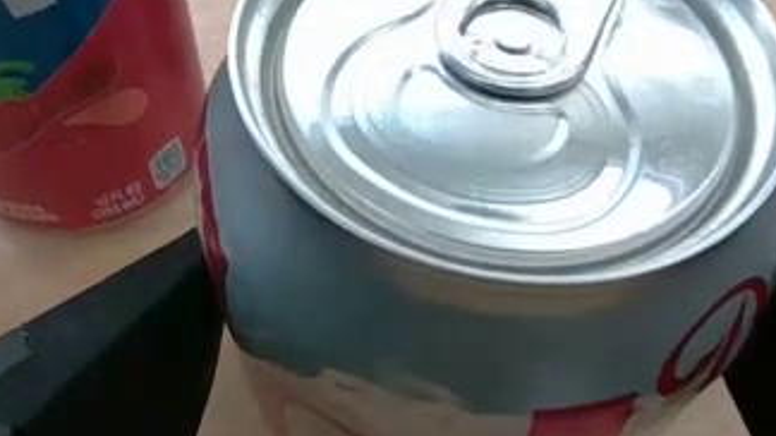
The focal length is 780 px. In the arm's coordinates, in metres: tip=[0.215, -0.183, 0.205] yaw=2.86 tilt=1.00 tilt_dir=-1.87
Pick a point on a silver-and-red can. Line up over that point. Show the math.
Silver-and-red can: at (499, 190)
Where the gripper would land: (488, 272)
Offset right in the picture ≈ -0.004 m
Offset up in the picture ≈ -0.011 m, after correcting for the viewing angle (in raw pixels, the point is above the landing spot)
Picture right, in the arm's axes = (cos(yaw), sin(yaw)) = (cos(2.86), sin(2.86)) = (-0.961, 0.278)
Picture up, in the arm's axes = (-sin(yaw), cos(yaw)) = (-0.278, -0.961)
Move = offset right · picture right + offset up · picture up = -0.004 · (-0.961, 0.278) + (-0.011) · (-0.278, -0.961) = (0.007, 0.009) m
Target = tip + move = (0.215, -0.183) + (0.007, 0.009) = (0.222, -0.174) m
Length of the move = √(0.007² + 0.009²) = 0.011 m
Already lined up (within 0.02 m)? 0.011 < 0.02, so yes
